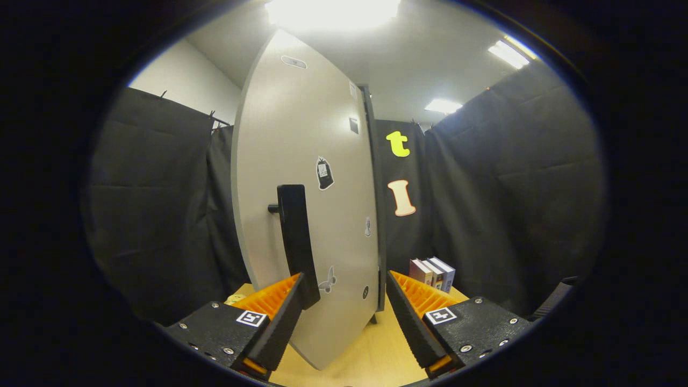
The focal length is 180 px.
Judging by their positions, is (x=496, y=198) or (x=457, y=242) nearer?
(x=496, y=198)

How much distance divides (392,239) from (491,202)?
75.2 cm

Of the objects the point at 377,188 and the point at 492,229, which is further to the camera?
the point at 492,229

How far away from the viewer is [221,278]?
0.802 metres

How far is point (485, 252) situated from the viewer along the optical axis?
0.755 meters

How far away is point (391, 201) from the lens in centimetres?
127.6

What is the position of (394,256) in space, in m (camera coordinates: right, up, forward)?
(0.340, -0.470, 1.213)

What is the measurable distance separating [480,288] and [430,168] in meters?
1.117

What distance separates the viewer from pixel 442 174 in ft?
3.960

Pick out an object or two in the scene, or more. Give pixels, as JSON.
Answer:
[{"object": "wooden table", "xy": [371, 354]}, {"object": "dark strap", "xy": [553, 298]}, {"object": "pale grey cabinet door", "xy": [301, 161]}, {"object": "tall black handle", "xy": [294, 242]}]

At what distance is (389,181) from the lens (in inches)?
51.32

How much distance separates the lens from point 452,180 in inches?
43.57

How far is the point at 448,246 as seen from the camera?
107.3 centimetres

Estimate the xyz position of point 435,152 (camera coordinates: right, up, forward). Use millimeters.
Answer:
(718, 452, 1285)

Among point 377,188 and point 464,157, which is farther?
point 464,157

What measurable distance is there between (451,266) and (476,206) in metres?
0.503

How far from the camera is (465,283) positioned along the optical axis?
0.830 meters

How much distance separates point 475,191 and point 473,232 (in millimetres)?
291
